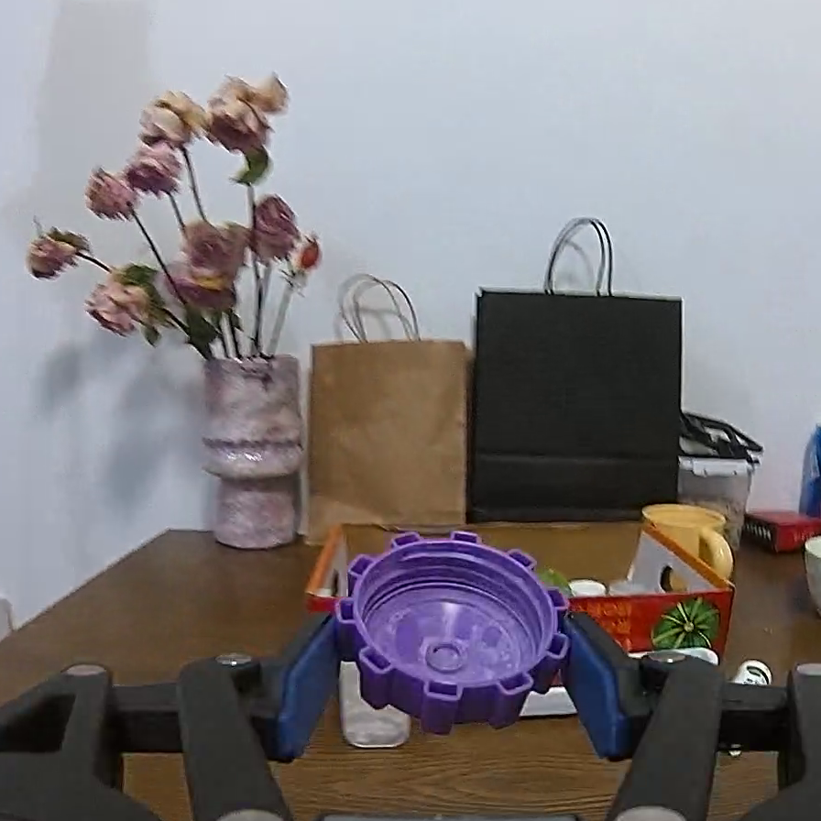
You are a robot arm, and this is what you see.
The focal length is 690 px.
The horizontal direction the purple notched lid at pixel x=448, y=628 must move in the image to reach the box at pixel x=683, y=607 is right.
Compared with the box at pixel x=683, y=607, the purple notched lid at pixel x=448, y=628 is, in distance from the camera, closer.
